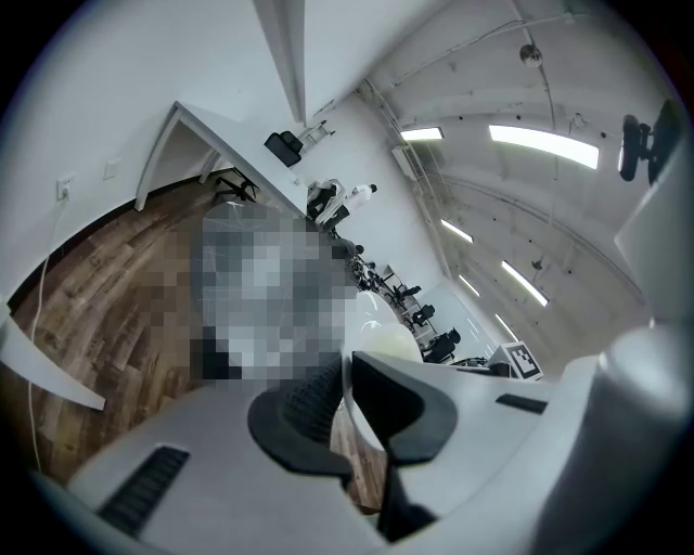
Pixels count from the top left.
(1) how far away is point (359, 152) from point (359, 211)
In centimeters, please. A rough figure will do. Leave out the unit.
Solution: 166
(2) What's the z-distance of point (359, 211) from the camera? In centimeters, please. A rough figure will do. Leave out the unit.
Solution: 467
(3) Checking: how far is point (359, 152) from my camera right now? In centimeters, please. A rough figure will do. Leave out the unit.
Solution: 373
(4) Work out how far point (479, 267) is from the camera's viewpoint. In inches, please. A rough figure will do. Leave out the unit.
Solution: 203
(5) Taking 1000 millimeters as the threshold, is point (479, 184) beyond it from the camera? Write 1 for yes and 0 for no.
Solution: 1
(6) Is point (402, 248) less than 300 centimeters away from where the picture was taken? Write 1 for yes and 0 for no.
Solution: 0
